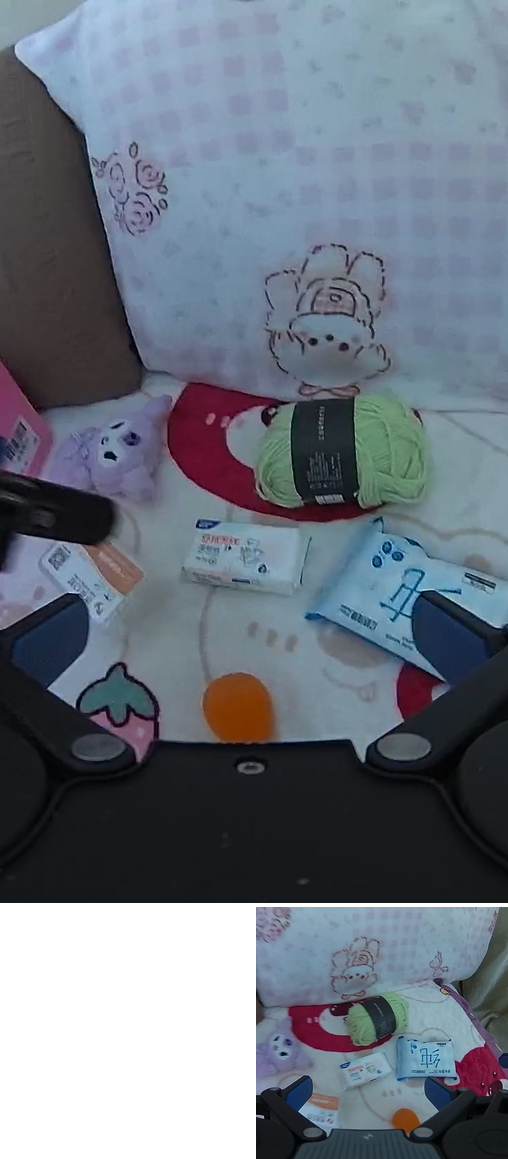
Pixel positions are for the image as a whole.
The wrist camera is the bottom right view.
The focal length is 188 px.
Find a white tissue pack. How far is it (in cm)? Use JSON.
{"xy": [365, 1073], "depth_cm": 31.8}
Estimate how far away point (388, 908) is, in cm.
29.3
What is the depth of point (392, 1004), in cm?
33.2
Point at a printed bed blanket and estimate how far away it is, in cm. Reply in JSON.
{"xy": [428, 1035], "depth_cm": 39.4}
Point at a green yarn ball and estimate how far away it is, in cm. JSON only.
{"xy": [378, 1022], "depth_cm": 31.8}
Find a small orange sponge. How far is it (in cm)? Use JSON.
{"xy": [404, 1117], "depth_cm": 27.8}
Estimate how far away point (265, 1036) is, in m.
0.34
